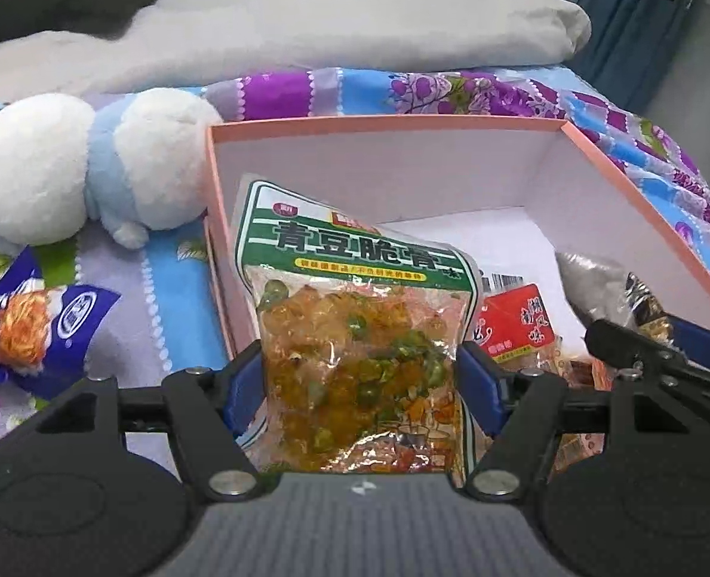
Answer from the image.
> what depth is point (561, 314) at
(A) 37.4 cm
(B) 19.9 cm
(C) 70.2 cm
(A) 37.4 cm
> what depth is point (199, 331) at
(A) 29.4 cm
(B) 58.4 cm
(A) 29.4 cm
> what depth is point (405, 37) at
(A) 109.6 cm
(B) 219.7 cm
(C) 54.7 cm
(C) 54.7 cm
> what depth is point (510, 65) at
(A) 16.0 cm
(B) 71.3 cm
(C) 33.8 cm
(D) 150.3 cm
(B) 71.3 cm
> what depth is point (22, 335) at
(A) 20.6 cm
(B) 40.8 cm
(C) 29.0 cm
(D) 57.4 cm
(A) 20.6 cm
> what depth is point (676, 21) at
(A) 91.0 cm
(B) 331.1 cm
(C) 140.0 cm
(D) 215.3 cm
(C) 140.0 cm
